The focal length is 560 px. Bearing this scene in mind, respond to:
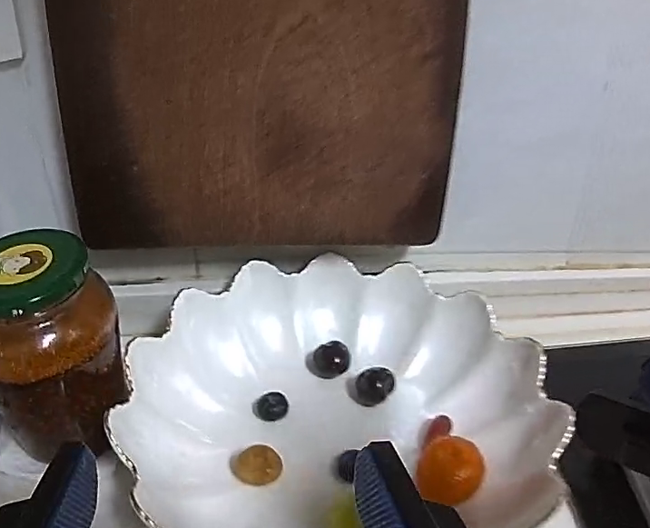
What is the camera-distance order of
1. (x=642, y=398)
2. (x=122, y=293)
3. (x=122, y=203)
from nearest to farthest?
1. (x=642, y=398)
2. (x=122, y=203)
3. (x=122, y=293)

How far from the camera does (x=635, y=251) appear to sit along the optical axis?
1.663 ft

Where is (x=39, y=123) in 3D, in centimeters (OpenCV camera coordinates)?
(-20.1, -10.6, 35.6)

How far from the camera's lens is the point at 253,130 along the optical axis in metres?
0.359

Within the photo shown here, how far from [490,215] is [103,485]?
366mm

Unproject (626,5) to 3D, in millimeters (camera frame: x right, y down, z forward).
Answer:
(249, -206, 366)

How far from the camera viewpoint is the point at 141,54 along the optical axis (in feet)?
1.043

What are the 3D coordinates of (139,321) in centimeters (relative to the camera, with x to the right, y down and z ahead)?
(-15.6, 4.8, 44.9)

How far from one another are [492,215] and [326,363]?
0.619 feet

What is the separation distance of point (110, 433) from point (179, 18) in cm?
24.9

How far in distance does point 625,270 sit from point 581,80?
8.28 inches

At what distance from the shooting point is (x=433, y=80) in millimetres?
353

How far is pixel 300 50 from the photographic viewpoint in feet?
1.093

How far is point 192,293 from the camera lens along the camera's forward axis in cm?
39.1

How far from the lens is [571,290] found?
0.500 m

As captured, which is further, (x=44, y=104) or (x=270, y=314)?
(x=270, y=314)

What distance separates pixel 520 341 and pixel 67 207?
0.351m

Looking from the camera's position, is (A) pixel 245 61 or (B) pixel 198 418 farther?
(B) pixel 198 418

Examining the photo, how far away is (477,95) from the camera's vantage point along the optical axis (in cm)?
39.8

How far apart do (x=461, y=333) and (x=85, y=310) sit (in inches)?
10.62

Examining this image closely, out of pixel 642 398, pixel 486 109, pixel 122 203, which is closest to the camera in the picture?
pixel 642 398

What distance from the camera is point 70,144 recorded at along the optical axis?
341 mm

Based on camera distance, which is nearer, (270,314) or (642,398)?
(642,398)
